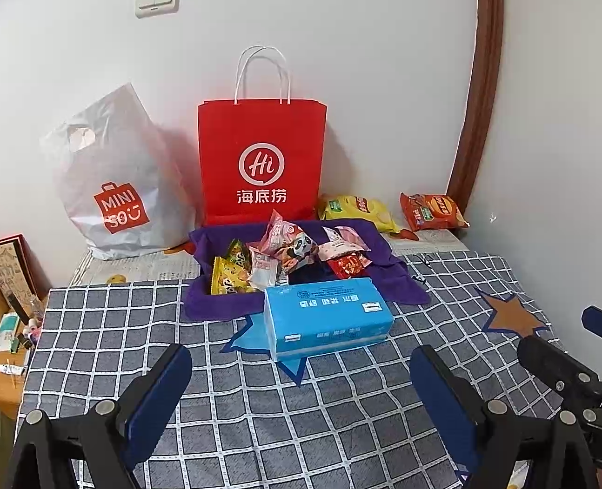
The camera sees the white Miniso plastic bag at (120,182) at a depth of 0.410 m.
The camera sees the blue tissue pack at (329,320) at a depth of 0.334 m.
The camera sees the red paper bag at (262,159) at a depth of 0.510 m.
